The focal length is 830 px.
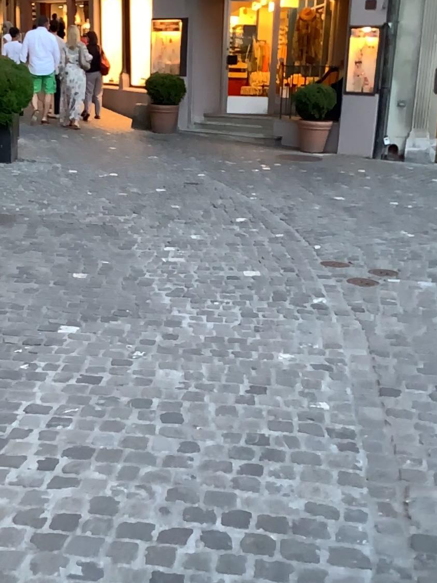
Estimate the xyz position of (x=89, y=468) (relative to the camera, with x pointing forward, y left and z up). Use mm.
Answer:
(2634, 412, -565)

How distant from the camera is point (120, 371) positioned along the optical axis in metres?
3.46

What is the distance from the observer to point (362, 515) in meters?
2.47

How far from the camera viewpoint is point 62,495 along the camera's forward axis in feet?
8.07

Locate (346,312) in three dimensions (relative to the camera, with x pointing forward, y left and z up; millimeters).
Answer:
(4526, -698, -115)

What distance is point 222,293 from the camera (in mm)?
4731

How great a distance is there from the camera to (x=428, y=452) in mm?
2898

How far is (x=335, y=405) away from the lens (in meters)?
3.26

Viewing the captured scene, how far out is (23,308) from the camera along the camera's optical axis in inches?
165

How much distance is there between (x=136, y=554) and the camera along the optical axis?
7.21 feet

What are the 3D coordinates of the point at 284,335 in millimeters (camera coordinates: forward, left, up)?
(4069, -323, -218)

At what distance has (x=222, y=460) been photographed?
274cm
